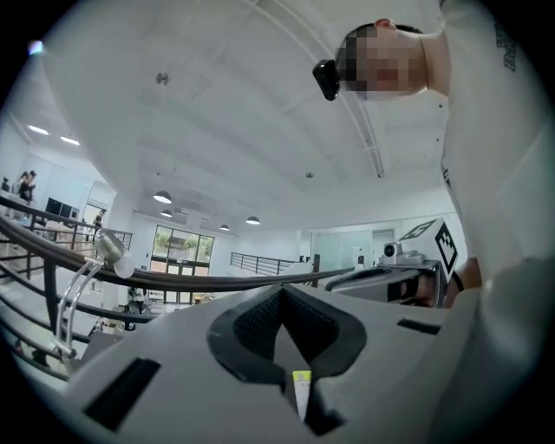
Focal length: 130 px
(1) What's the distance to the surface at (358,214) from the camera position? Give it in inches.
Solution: ~139.7 inches
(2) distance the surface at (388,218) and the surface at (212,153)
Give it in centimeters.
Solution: ~518.9 centimeters
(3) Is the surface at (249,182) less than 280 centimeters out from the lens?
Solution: No
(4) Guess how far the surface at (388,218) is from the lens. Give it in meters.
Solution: ~2.942 meters
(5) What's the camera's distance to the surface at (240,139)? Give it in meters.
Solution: ~2.811 meters
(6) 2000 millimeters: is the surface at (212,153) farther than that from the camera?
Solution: Yes
